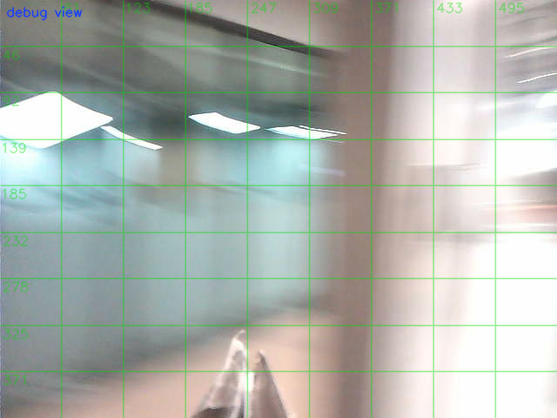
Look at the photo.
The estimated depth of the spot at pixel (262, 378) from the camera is nine centimetres.
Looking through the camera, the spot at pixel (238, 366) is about nine centimetres away.
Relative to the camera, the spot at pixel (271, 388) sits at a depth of eight centimetres.
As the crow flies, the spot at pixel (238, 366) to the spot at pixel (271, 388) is one centimetre.
